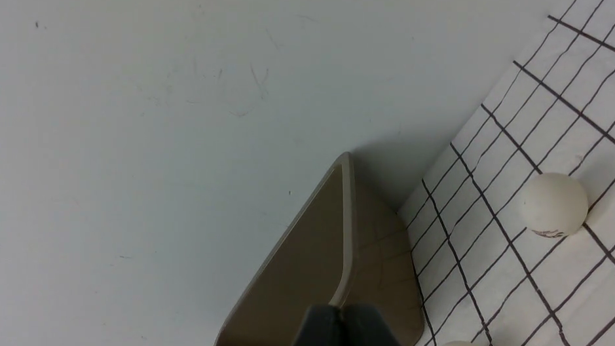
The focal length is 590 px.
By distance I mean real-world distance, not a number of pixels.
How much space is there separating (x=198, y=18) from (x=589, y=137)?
34.5 centimetres

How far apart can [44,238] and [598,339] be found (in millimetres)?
569

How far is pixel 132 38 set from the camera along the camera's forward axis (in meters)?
0.559

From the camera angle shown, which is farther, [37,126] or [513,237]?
[37,126]

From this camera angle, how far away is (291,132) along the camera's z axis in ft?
1.965

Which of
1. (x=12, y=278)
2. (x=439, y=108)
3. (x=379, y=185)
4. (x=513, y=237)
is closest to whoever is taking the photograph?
(x=513, y=237)

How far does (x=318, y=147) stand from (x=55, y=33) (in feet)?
0.872

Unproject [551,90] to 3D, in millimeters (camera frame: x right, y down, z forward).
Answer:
(193, -65, 468)

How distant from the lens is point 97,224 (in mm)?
655

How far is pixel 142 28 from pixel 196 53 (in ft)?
0.169

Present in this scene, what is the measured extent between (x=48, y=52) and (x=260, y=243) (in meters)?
0.284

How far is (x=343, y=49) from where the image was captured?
55.8 centimetres

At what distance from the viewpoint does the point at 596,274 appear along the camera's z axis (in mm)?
328

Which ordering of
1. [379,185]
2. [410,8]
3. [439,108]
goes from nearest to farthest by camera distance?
[410,8]
[439,108]
[379,185]

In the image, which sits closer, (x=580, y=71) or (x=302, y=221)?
(x=580, y=71)

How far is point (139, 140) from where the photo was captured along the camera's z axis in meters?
0.607

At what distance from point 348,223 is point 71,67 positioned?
308mm

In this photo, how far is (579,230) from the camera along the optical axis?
0.360 metres

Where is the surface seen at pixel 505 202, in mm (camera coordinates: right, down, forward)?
(151, 22, 450)

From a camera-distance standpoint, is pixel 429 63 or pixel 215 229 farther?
pixel 215 229

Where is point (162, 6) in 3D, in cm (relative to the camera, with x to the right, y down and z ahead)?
(-12.9, -14.9, 54.4)

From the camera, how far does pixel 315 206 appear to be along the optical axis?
2.024 ft

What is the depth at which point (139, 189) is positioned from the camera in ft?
2.081
